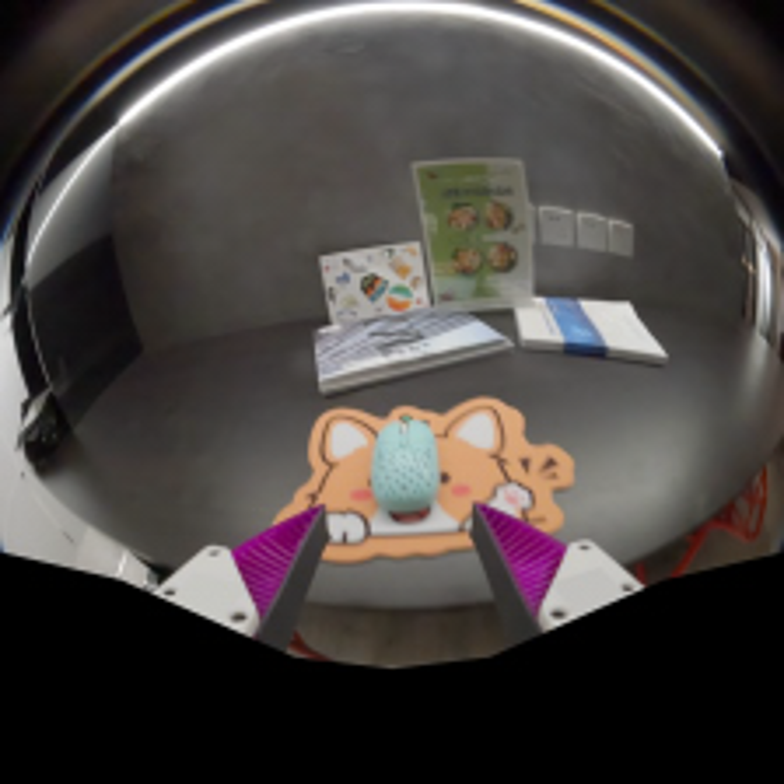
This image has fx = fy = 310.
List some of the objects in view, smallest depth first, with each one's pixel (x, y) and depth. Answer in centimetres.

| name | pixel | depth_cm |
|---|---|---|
| mint green computer mouse | [404, 474] | 24.2 |
| orange cartoon mouse pad | [488, 456] | 28.7 |
| gray and white book | [376, 351] | 47.8 |
| green menu sign | [474, 215] | 48.4 |
| white paper stack | [544, 323] | 48.5 |
| white wall socket | [621, 236] | 51.3 |
| white wall socket | [593, 232] | 52.6 |
| white wall socket | [554, 225] | 53.3 |
| white patterned card | [383, 281] | 60.0 |

